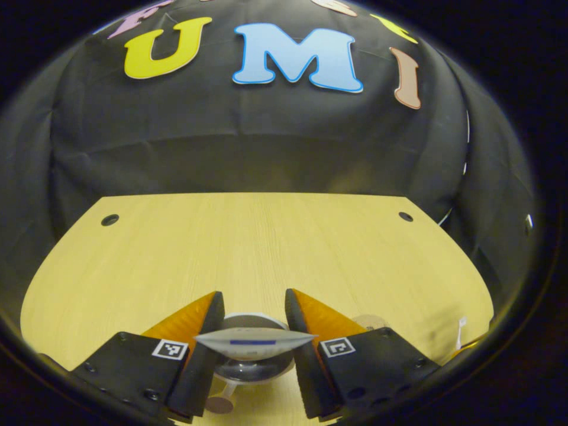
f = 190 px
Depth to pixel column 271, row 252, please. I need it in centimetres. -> 39.0 cm or so.
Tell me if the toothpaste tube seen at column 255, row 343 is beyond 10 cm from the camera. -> no
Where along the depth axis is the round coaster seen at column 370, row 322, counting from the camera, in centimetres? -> About 24.8 cm.
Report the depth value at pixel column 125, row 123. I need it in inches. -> Somewhere near 16.8 in.
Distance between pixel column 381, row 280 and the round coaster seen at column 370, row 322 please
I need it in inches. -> About 4.5 in.
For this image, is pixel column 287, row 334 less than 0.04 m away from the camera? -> no
